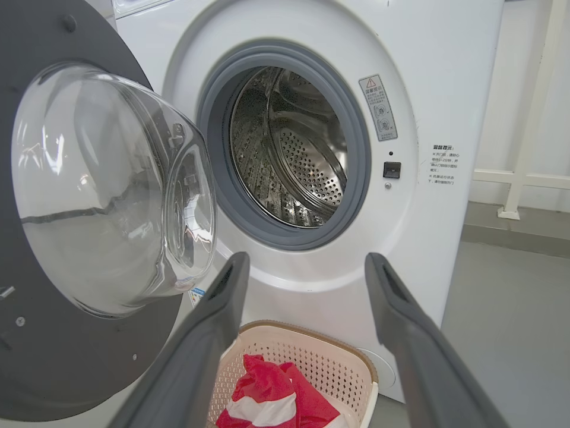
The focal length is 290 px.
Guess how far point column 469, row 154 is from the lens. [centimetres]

30.5 cm

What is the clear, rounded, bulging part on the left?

It is the glass of the washing machine's open door.

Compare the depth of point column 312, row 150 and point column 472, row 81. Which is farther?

Point column 312, row 150

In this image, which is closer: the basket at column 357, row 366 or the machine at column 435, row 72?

The machine

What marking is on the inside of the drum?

The metal drum is covered in many small round holes.

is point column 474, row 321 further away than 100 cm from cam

No

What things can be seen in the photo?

A front-loading washing machine with its door open, a basket holding fabric, a white railing and two gripper fingers are in view.

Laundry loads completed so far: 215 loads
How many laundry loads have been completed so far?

215 loads

